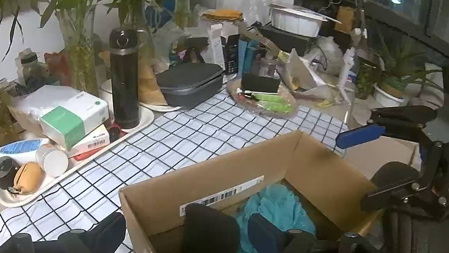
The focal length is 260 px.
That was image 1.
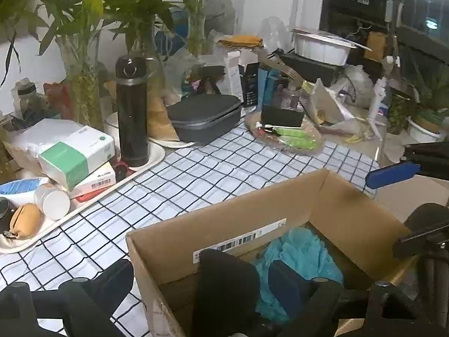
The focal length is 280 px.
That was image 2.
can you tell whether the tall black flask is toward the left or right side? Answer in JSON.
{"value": "left"}
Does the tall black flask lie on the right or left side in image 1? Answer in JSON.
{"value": "left"}
